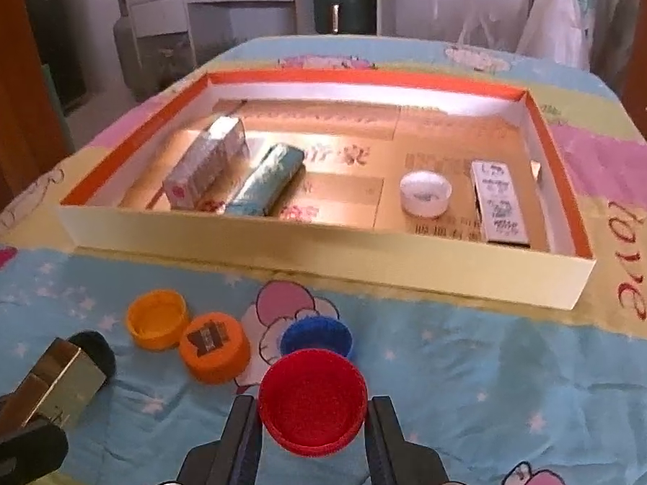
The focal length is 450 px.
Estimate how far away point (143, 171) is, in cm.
31.1
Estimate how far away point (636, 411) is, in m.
0.155
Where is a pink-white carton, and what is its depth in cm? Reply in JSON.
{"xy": [206, 165], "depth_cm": 27.9}
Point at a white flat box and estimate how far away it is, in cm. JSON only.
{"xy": [500, 201], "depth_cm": 23.8}
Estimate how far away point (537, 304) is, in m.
0.201
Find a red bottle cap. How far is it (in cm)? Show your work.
Position in the image: (312, 401)
Opposite edges: (313, 349), (313, 456)
Size in pixels = 456 − 349 = 107 px
Actual size ≈ 3.0 cm
Depth = focal length × actual size ÷ size in pixels = 450 × 3.0 ÷ 107 = 12.6 cm
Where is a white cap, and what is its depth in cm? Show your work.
Position in the image: (426, 194)
Opposite edges: (400, 190), (450, 198)
Size in pixels = √((450 − 400)² + (198 − 190)²) = 51 px
Actual size ≈ 2.9 cm
Depth = focal length × actual size ÷ size in pixels = 450 × 2.9 ÷ 51 = 25.6 cm
